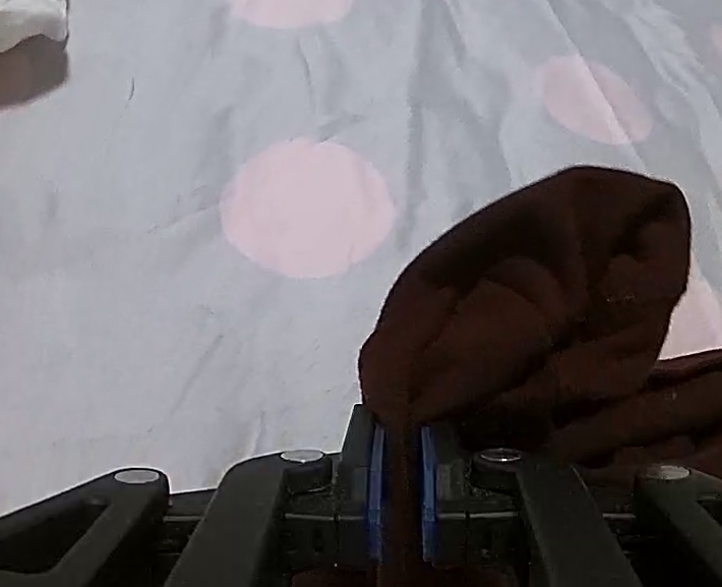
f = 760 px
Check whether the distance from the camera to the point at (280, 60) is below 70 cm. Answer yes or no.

Yes

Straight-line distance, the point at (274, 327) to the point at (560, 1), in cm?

30 cm

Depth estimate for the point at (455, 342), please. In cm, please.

14 cm

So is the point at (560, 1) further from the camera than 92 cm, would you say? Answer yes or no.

No

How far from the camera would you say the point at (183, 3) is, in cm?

37 cm

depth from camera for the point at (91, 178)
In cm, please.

30 cm

